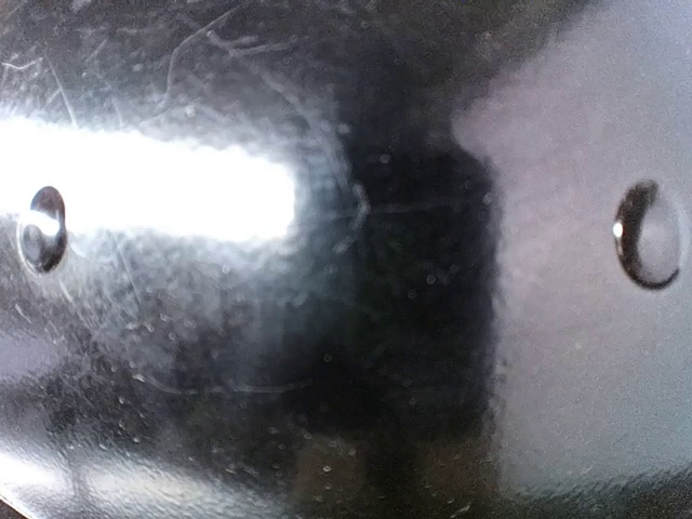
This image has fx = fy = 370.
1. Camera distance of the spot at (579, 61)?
about 1.5 inches
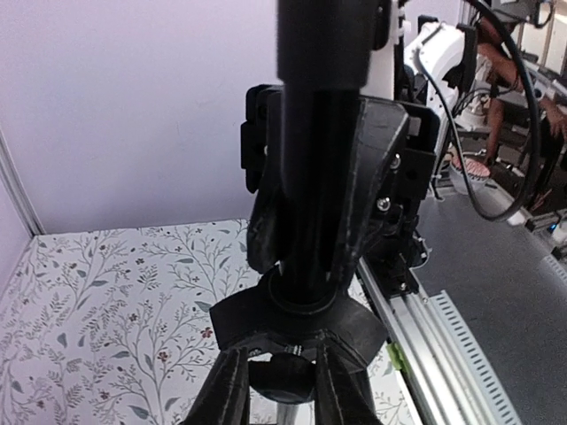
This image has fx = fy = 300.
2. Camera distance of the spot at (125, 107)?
about 19.6 inches
